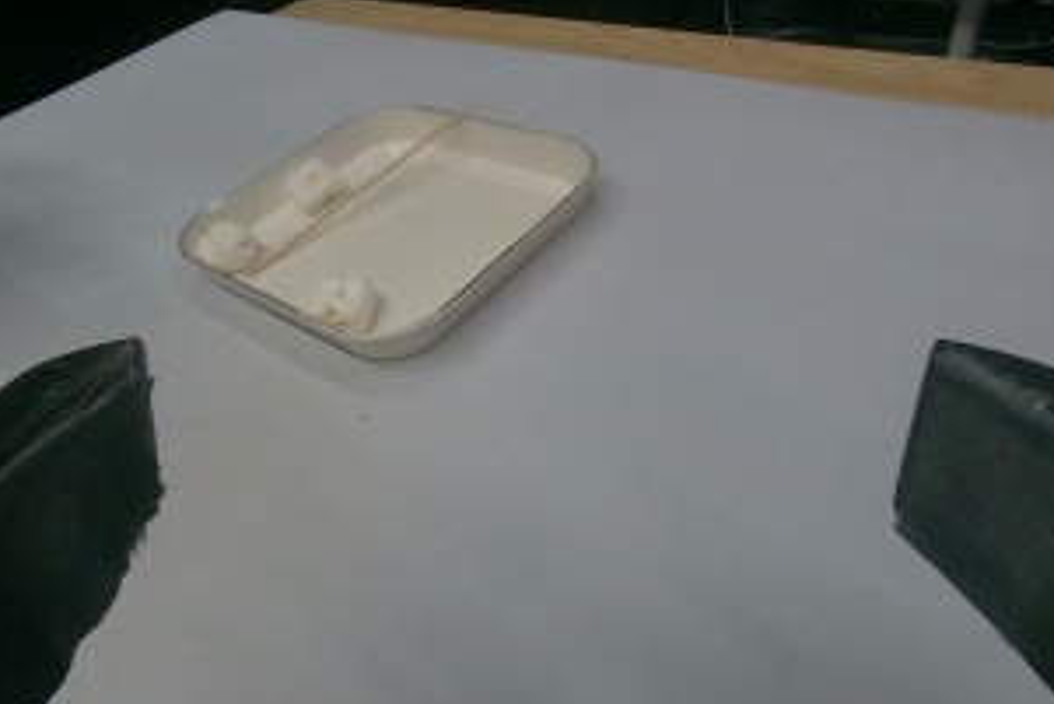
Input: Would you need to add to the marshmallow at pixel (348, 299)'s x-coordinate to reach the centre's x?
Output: yes
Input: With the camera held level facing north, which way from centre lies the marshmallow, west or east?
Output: west
